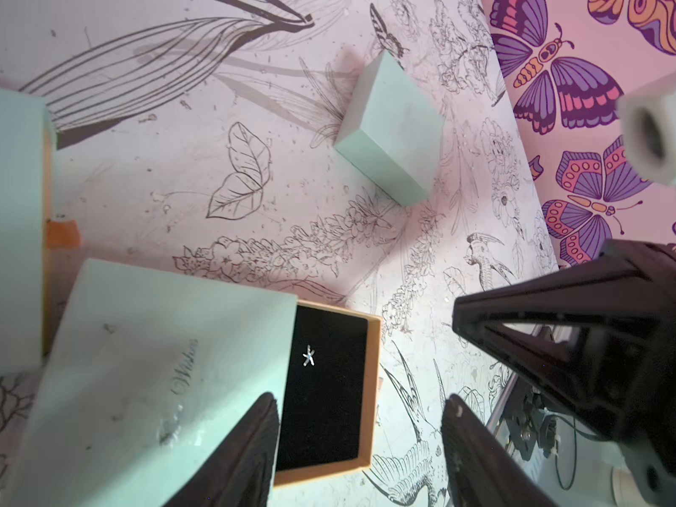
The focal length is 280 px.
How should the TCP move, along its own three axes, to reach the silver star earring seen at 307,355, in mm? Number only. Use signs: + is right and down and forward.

-33, 45, 65

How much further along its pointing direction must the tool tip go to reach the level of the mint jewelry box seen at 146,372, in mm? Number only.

19

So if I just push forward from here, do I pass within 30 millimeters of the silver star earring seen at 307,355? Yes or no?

no

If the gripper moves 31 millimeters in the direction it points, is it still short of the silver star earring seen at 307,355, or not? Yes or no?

yes

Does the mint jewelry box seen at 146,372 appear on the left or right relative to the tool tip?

left

